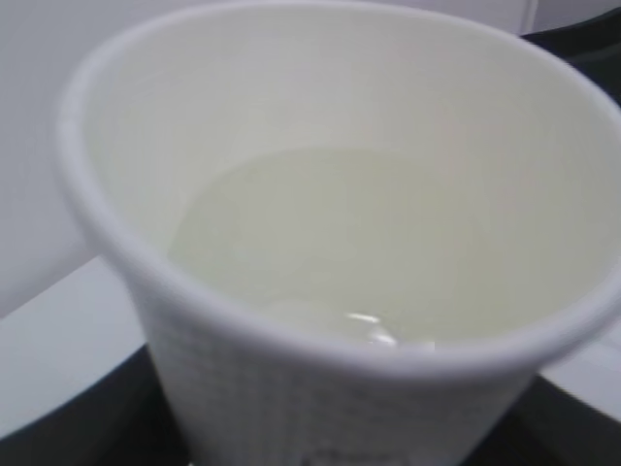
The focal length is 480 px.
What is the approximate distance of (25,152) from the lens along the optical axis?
14.16 inches

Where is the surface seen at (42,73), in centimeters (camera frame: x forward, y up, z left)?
(35.2, 10.5, 19.6)

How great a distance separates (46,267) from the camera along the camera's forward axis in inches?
16.51

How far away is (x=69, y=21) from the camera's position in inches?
14.06

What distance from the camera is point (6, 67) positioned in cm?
32.9

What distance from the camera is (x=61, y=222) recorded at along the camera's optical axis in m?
0.415

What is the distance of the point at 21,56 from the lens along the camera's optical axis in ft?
1.104

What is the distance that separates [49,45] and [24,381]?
0.239 meters

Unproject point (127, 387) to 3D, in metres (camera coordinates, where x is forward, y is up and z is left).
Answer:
(0.075, -0.026, 0.028)

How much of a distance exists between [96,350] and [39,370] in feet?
0.125

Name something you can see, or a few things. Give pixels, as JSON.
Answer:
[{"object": "cup", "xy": [290, 408]}]

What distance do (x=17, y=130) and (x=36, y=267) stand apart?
0.409ft

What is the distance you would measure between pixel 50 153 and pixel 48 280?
0.118m

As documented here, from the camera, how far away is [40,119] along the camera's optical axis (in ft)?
1.183

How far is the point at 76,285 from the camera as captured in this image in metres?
0.409
